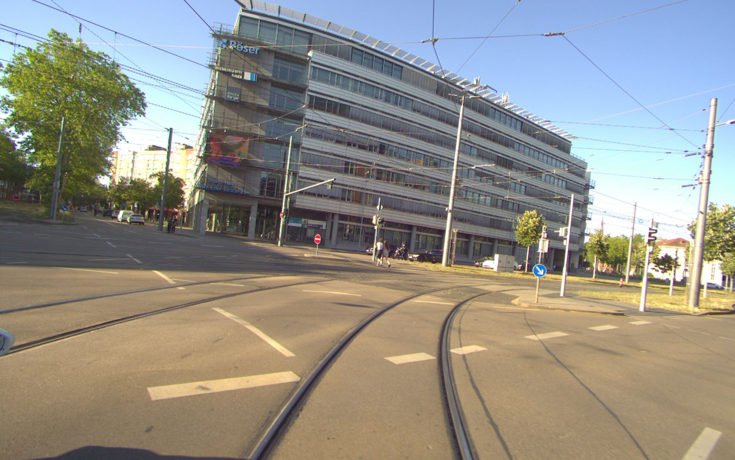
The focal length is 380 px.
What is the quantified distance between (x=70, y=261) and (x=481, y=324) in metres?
11.4

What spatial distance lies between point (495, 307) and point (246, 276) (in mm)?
7683

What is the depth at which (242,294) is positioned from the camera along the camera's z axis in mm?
8734

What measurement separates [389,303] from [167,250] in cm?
1312

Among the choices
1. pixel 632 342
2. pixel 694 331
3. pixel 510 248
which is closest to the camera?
pixel 632 342

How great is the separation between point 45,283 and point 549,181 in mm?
74748

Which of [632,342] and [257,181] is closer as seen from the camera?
[632,342]

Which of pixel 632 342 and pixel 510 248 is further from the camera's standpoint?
pixel 510 248

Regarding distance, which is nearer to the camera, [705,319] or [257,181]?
[705,319]

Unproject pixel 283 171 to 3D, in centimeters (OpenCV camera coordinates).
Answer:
(-1009, -777, 4449)

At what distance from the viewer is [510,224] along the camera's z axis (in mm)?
63504

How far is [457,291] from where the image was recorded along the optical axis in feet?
46.3

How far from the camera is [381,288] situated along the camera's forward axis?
40.8ft

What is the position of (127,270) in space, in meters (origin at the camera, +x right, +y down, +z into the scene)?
(-6.55, 0.80, 10.25)

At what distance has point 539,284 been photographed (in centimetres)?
2405

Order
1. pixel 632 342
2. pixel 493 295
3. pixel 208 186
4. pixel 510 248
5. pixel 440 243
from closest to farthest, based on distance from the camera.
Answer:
pixel 632 342
pixel 493 295
pixel 208 186
pixel 440 243
pixel 510 248

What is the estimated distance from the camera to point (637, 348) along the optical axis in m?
7.42

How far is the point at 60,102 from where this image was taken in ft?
121

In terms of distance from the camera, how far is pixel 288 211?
45.6 meters

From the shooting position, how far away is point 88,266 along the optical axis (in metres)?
10.3

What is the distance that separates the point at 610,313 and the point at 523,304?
290 centimetres

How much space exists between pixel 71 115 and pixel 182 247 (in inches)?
1205

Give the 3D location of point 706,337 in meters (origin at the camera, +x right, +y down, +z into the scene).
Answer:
(9.18, 2.53, 10.30)
